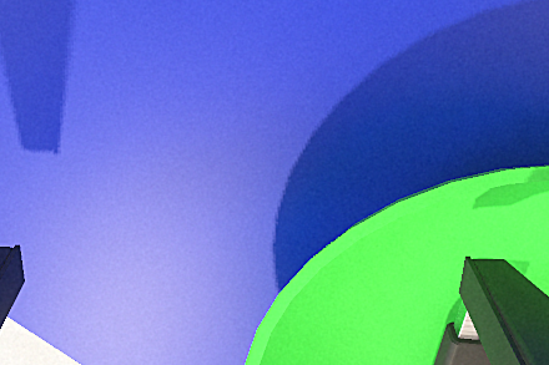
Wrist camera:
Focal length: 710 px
how far is the bowl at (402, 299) off the gripper centerline, left or right, in inches? Positive means left.
-1.5

What is the lateral distance, with direction, from the gripper tips to the point at (53, 233), in inches? Positive means left.
1.7

how far in front of the tool tip is the bowl, along the approach
Measure in inches.
0.6

For alignment with the point at (301, 56), would you move the gripper left or right?
right

Is the bowl higher or lower than the gripper's aim point in the wrist camera, and by what distance, in inches? Positive means up.
-0.7

